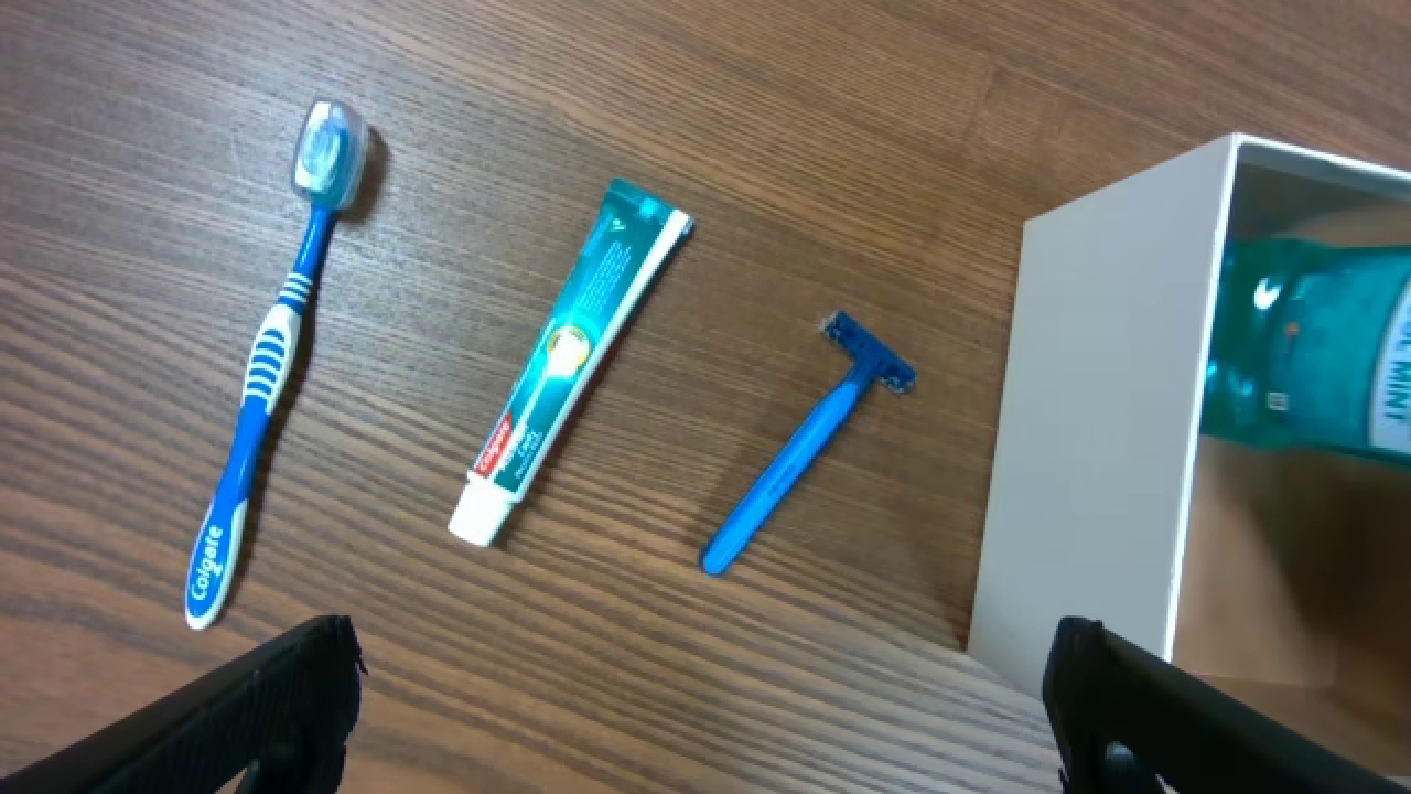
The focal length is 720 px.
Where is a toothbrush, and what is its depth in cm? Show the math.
Position in the image: (331, 153)
Endpoints: (194, 629), (343, 107)
Size in the image = sqrt((343 - 194)**2 + (629 - 107)**2) = 543 px
Real size ~ 18.5 cm
Depth = focal length * real size / size in the image = 720 * 18.5 / 543 = 24.5 cm
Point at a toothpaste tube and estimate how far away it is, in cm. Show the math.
Position in the image: (640, 230)
Endpoints: (482, 543), (653, 200)
Size in the image = sqrt((653 - 482)**2 + (543 - 200)**2) = 383 px
Real size ~ 14.0 cm
Depth = focal length * real size / size in the image = 720 * 14.0 / 383 = 26.3 cm
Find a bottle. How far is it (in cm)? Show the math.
Position in the image: (1310, 334)
Endpoints: (1305, 447), (1322, 242)
Size in the image = sqrt((1322 - 1305)**2 + (447 - 242)**2) = 206 px
Real size ~ 6.7 cm
Depth = focal length * real size / size in the image = 720 * 6.7 / 206 = 23.4 cm
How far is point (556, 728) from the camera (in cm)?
26.7
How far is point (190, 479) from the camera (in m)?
0.25
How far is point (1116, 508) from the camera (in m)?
0.21
